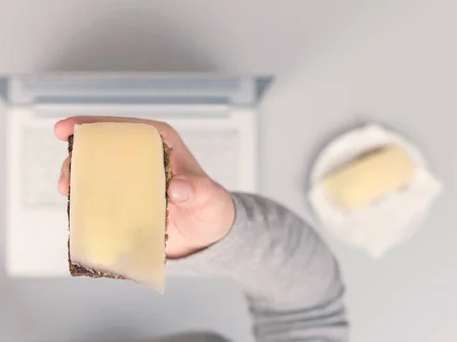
Measure the yellow cheese slice at pixel (118, 200) for me, longest side. A rough figure will do.

0.12 metres

I'm curious how wide the yellow cheese slice at pixel (118, 200) is. A rough figure will do.

0.07 metres

Give me a length estimate for the dark rye bread slice at pixel (103, 273). A rough figure will do.

0.13 metres

What's the white napkin's width? A rough figure will do.

0.14 metres

Let me know the length of the laptop. A rough figure will do.

0.32 metres

Please report the distance between the lens and the laptop keyboard. A rough figure will do.

1.01 metres

I need to know which is nearer the camera, the dark rye bread slice at pixel (103, 273) or the white napkin.

The dark rye bread slice

